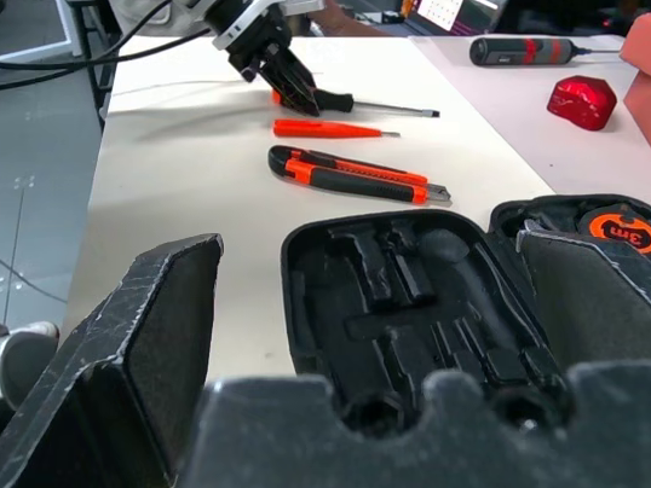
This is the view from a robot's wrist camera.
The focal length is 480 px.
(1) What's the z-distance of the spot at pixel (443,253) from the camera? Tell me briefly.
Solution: It's 31.0 centimeters away.
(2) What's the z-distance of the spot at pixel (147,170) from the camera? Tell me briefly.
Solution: It's 38.7 centimeters away.
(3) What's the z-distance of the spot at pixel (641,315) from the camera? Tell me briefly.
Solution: It's 6.3 centimeters away.
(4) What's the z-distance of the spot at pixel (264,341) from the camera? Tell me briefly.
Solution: It's 26.9 centimeters away.
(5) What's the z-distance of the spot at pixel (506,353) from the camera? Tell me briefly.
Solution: It's 24.7 centimeters away.
